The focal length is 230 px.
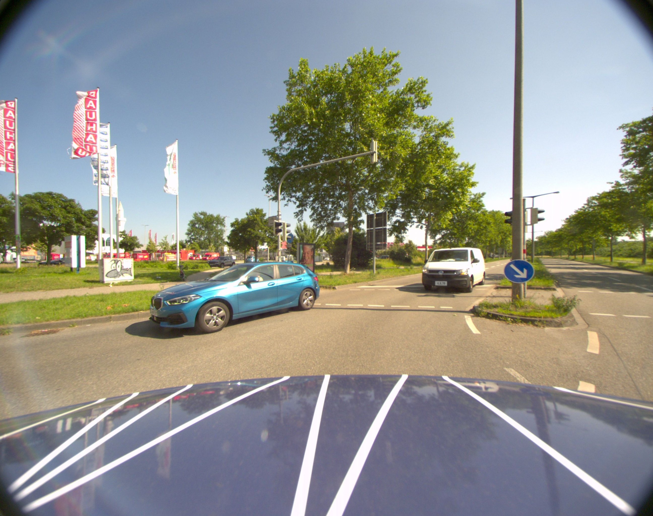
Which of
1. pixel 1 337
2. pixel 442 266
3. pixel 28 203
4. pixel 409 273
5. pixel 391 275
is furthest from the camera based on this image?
pixel 28 203

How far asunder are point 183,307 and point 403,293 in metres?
8.36

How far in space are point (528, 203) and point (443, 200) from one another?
50.3 feet

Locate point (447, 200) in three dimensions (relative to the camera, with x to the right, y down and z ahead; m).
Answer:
(11.44, -5.76, 22.01)

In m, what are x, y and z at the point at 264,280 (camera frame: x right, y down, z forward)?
(-1.69, 0.54, 6.12)

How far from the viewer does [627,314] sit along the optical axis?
6.38 metres

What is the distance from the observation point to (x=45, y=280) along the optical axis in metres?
11.6

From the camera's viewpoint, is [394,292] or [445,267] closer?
[445,267]

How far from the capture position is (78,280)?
1242 centimetres

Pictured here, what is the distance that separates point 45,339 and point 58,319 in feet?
2.86

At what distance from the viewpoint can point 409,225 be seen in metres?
28.5

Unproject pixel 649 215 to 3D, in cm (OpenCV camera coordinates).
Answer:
(3389, -472, 2417)

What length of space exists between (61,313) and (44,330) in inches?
47.7

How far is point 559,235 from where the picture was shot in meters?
71.4

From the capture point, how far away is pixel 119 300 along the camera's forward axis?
771 centimetres

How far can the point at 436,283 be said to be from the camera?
9991 millimetres

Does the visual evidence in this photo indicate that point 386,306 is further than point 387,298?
No

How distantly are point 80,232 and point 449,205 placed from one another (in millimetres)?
40528

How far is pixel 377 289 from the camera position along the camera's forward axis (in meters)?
11.7

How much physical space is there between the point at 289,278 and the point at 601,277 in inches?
901

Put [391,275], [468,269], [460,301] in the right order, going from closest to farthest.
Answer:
[460,301] < [468,269] < [391,275]

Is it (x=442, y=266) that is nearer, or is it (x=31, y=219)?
(x=442, y=266)

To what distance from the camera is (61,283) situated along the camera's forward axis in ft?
37.2
